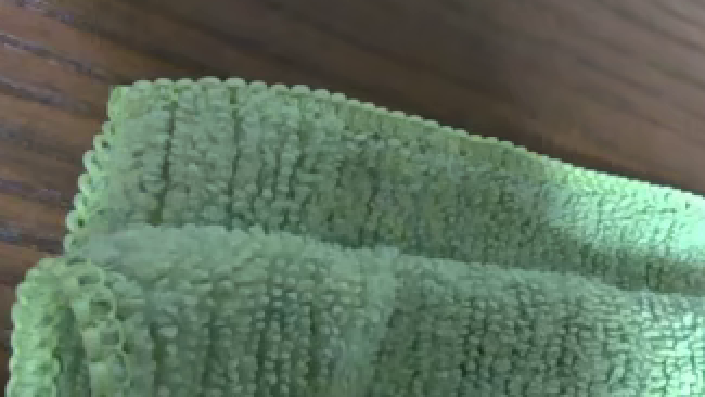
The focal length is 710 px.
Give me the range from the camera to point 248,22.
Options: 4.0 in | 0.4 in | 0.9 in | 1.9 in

4.0 in

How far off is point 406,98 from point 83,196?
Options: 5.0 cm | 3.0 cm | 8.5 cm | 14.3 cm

5.0 cm

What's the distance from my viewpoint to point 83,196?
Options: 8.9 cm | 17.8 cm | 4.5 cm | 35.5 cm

8.9 cm

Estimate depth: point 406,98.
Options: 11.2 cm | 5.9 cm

11.2 cm

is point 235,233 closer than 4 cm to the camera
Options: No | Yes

No

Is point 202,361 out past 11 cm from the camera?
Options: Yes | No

No

